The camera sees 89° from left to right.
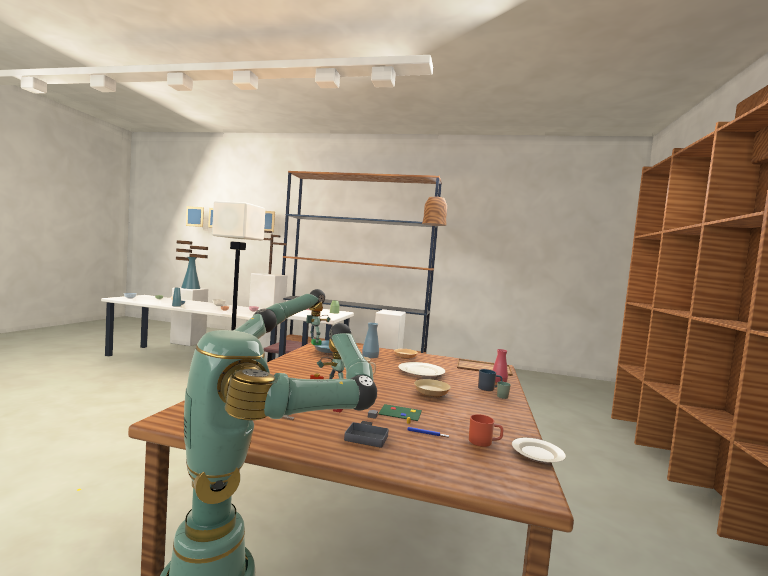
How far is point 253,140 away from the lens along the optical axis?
6709 mm

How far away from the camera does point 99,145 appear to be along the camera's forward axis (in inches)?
262.70

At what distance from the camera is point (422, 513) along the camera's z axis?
230.8 cm

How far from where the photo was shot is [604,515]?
243.4cm

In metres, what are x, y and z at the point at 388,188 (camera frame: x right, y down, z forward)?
(0.071, -1.580, 6.224)

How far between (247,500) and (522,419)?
1660mm

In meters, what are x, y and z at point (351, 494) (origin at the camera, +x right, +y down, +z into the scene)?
(-0.202, 1.283, 2.436)

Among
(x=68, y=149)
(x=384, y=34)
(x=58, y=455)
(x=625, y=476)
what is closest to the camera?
(x=58, y=455)

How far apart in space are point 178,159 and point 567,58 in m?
6.40

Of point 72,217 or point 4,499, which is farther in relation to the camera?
point 72,217

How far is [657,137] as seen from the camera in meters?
5.23

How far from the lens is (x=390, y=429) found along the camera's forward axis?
150.3 centimetres

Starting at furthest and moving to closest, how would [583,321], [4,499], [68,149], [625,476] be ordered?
[68,149]
[583,321]
[625,476]
[4,499]

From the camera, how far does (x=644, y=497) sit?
267.5 cm

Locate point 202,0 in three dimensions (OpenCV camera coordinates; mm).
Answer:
(-1481, -2346, 3198)

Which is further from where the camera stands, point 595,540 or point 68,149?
point 68,149

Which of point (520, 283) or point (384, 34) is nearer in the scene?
point (384, 34)

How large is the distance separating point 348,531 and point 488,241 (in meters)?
4.66

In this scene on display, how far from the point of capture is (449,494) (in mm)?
1121

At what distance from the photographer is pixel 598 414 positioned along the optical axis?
422.8cm

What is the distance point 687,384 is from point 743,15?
8.886 ft

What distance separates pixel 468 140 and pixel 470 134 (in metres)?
0.09

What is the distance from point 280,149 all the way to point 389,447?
20.482 feet
